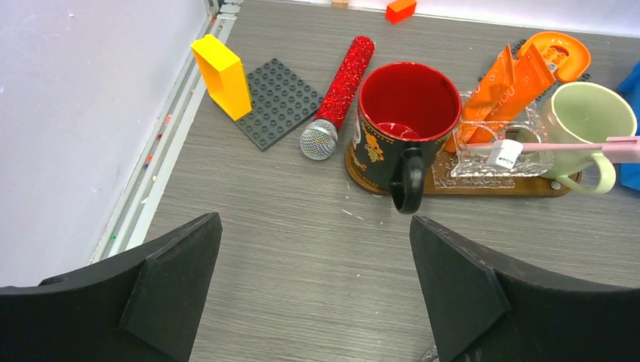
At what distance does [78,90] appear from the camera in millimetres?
382

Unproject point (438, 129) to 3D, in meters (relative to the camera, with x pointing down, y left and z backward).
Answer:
(-0.059, -0.134, -0.367)

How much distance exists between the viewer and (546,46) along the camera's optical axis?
0.519 meters

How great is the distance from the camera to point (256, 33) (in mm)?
576

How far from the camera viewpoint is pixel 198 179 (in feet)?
1.454

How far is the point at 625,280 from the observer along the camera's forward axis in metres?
0.380

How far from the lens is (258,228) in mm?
411

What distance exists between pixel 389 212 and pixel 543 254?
0.629 ft

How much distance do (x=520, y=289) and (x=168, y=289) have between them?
9.4 cm

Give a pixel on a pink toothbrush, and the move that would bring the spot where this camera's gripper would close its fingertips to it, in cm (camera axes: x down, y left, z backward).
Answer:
[573,146], offset (-5.1, -24.1, -15.4)

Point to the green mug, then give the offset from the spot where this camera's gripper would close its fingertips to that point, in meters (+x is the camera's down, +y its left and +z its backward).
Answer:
(592, 113), offset (-0.099, -0.326, -0.233)

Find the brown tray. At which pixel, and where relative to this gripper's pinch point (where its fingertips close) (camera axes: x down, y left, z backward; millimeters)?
(483, 187), offset (-11, -207, -256)

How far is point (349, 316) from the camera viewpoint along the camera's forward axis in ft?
1.192

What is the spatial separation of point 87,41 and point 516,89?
0.484 metres

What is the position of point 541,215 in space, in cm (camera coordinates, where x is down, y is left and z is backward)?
(4.3, -28.6, -41.7)

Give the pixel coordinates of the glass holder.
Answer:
[483,162]

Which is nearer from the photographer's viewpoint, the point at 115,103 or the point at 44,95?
the point at 44,95

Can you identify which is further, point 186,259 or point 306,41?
point 306,41

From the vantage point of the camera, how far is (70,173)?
1.272 ft

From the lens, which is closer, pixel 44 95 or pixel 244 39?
pixel 44 95
